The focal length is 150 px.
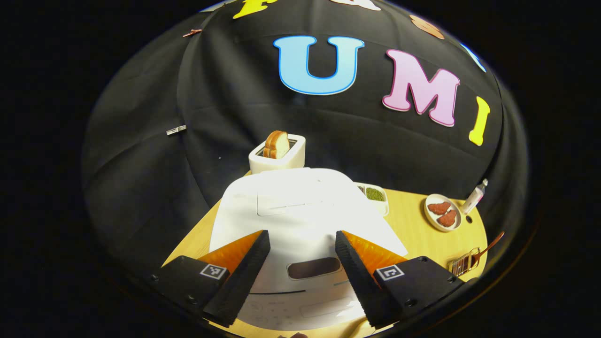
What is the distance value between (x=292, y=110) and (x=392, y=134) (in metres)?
0.371

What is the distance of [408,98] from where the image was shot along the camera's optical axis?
1.170 feet

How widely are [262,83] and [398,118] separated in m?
0.506

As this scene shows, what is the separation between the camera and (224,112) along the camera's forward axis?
0.530 m

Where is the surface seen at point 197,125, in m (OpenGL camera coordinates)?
(-0.506, 0.257, -0.564)

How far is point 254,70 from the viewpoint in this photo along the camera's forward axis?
0.411 meters

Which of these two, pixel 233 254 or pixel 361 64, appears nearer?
pixel 233 254

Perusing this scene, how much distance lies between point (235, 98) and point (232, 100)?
17 mm

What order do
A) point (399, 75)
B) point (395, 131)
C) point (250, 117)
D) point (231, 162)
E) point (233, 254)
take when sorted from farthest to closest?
point (231, 162) > point (250, 117) > point (395, 131) > point (399, 75) > point (233, 254)

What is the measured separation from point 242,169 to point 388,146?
65.7 cm

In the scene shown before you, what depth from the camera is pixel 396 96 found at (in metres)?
0.362

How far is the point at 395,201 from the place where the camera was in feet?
1.638

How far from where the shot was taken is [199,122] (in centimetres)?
55.7

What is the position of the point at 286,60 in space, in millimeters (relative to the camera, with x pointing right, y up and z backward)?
(-54, 431, -373)

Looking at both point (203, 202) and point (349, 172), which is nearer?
point (349, 172)

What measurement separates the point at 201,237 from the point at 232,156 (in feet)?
1.494

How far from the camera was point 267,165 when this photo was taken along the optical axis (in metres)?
0.386

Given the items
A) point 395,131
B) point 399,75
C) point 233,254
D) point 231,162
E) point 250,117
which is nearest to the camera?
point 233,254

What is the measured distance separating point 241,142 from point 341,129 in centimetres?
42.3

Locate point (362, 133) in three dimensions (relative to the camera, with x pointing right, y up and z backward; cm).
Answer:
(20.9, 15.5, -47.5)

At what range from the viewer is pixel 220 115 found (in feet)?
1.776

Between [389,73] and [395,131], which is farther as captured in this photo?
[395,131]

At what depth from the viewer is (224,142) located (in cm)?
61.8
